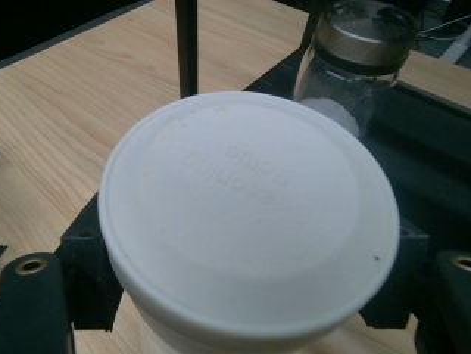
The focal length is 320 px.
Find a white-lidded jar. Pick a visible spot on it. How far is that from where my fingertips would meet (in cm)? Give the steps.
Where the fingertips would meet: pixel (220, 196), depth ≈ 11.2 cm
White-lidded jar: pixel (248, 214), depth ≈ 6.5 cm
Forward = object depth - fingertip depth = 6.5 - 11.2 = -4.7 cm
Right of the fingertips ≈ 0.2 cm
Down from the fingertips ≈ 0.1 cm
Distance = √(forward² + right² + down²) = √((-4.7)² + 0.2² + 0.1²) = 4.7 cm
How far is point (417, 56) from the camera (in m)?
0.374
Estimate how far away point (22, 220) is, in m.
0.215
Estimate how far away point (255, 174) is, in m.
0.071
